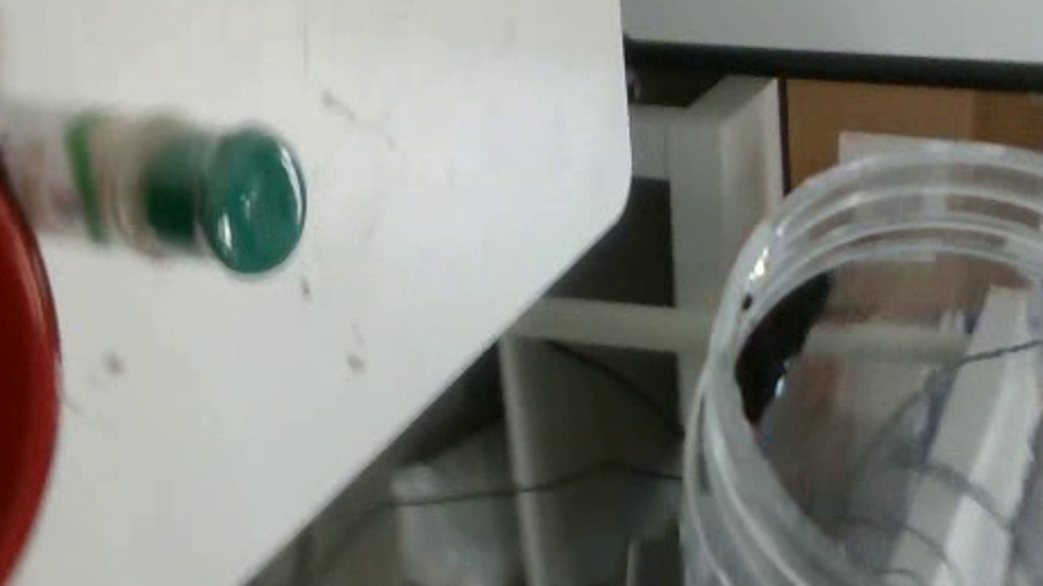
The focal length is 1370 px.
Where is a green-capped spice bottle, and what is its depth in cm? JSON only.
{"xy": [167, 187], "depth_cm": 33.2}
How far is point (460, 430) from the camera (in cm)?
172.6
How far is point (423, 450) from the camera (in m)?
1.664
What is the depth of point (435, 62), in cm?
59.0
